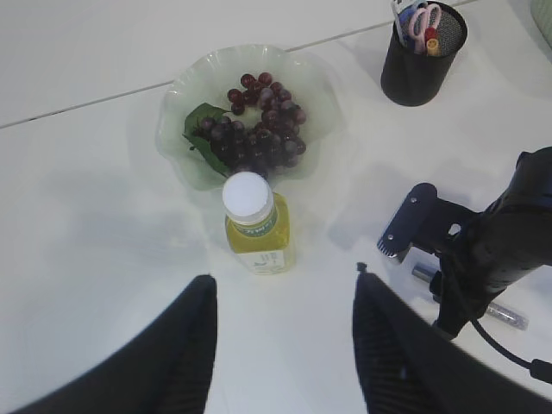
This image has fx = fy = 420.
(1) Can you tell me the distance from the gripper's fingers to the bottle at (257, 215), in centimeters?
Solution: 21.2 cm
